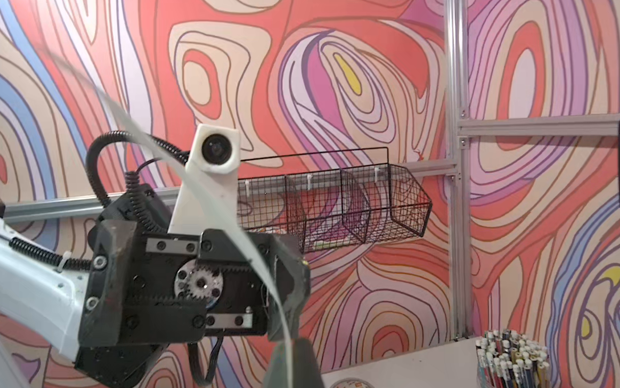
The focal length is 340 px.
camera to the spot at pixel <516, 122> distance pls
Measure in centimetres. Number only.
65.2

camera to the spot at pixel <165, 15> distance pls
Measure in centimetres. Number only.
62.7

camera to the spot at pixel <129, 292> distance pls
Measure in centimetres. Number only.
22.7

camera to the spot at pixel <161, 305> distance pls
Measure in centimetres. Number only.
23.2

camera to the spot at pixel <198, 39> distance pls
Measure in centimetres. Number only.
64.9

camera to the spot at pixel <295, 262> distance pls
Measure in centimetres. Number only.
22.3

